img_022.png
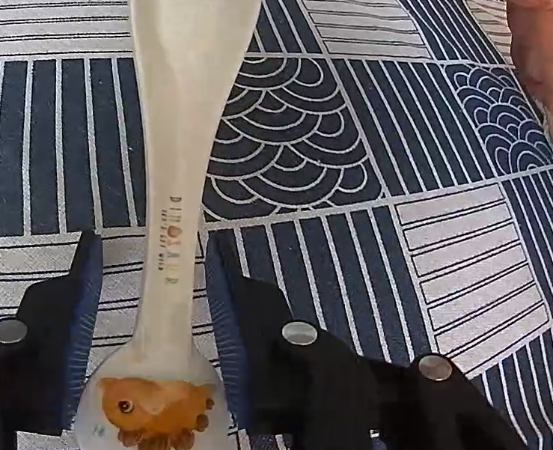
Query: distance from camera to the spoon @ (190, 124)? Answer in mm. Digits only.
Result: 106
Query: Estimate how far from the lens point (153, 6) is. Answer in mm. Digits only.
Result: 100
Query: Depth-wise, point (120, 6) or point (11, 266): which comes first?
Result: point (11, 266)
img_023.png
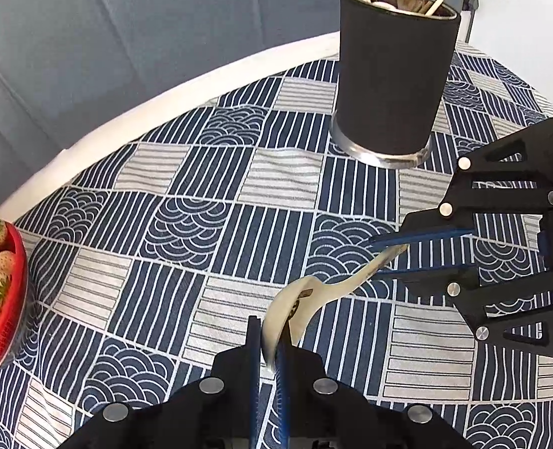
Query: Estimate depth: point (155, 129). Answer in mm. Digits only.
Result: 360
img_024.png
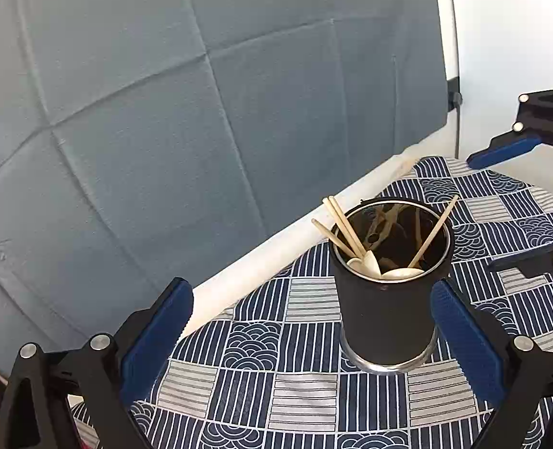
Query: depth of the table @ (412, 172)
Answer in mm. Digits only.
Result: 536
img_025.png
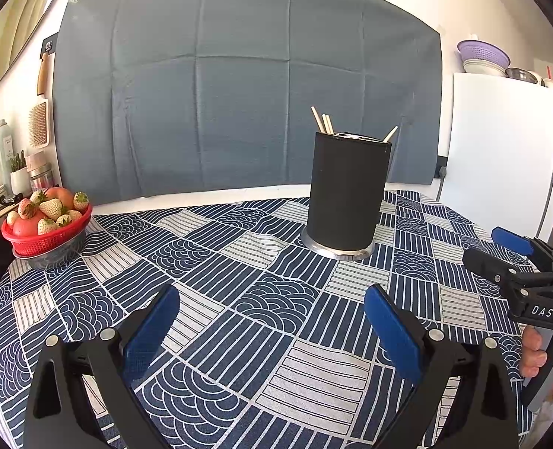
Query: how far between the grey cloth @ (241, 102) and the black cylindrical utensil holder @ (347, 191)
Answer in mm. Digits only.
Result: 321
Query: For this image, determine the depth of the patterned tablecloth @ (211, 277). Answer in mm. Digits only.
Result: 258
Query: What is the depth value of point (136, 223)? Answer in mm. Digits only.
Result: 363
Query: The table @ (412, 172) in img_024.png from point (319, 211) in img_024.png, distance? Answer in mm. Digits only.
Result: 207
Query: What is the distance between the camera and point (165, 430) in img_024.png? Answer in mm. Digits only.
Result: 281
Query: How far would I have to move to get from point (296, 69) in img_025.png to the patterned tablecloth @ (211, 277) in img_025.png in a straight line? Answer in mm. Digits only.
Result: 466
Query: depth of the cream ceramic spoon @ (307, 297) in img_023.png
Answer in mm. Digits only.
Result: 137
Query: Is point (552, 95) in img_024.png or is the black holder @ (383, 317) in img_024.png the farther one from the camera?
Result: black holder @ (383, 317) in img_024.png
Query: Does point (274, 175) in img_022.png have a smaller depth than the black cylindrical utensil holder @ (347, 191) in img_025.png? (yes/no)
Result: Yes
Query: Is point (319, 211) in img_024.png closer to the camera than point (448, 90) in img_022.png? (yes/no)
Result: No
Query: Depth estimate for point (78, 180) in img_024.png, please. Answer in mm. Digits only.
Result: 289
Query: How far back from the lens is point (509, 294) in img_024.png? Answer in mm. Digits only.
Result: 291
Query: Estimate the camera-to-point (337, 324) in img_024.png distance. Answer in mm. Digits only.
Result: 354
